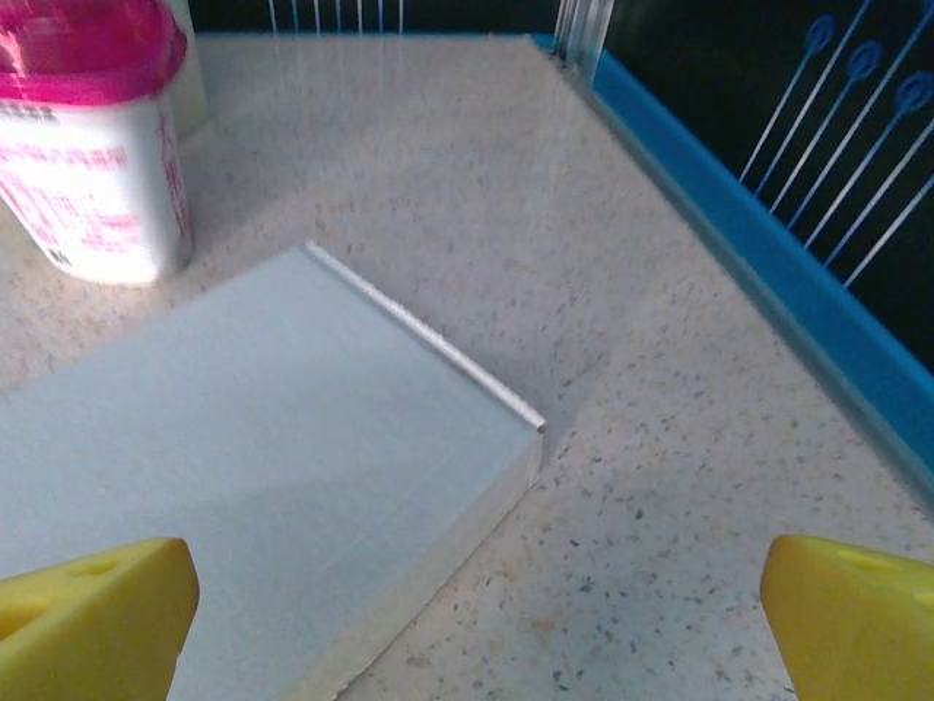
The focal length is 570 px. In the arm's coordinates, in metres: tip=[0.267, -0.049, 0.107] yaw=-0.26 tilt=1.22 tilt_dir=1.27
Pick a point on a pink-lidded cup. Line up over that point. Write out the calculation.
Pink-lidded cup: at (92, 186)
Spot straight below the gripper: below the image
Gap right in the image ~ -0.140 m
Gap up in the image ~ 0.153 m
Image right, in the arm's axes = (cos(yaw), sin(yaw)) = (cos(-0.26), sin(-0.26)) = (0.966, -0.257)
Image up, in the arm's axes = (-sin(yaw), cos(yaw)) = (0.257, 0.966)
Move = gap right * image right + gap up * image up = -0.140 * (0.966, -0.257) + 0.153 * (0.257, 0.966) = (-0.096, 0.184) m
Goal = tip + move = (0.267, -0.049) + (-0.096, 0.184) = (0.171, 0.135) m
Length of the move = sqrt((-0.096)**2 + 0.184**2) = 0.208 m
Already lined up (within 0.02 m)? 0.208 >= 0.02, so no
